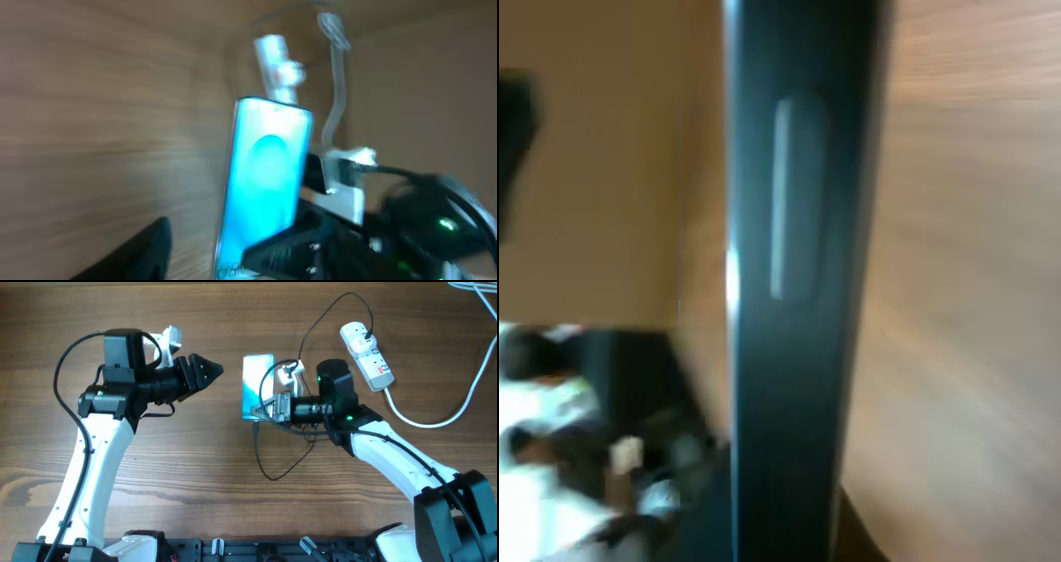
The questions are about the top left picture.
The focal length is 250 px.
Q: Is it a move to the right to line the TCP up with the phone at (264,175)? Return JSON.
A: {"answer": true}
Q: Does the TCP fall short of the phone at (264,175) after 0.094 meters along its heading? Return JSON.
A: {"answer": false}
